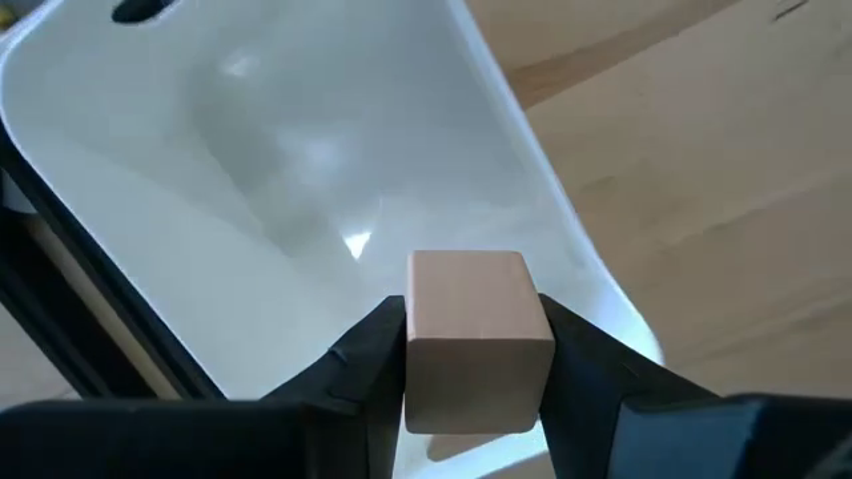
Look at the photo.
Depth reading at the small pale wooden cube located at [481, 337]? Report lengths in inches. 3.2 inches
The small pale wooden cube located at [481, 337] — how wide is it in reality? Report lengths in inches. 1.1 inches
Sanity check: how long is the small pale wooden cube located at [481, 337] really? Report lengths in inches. 1.6 inches
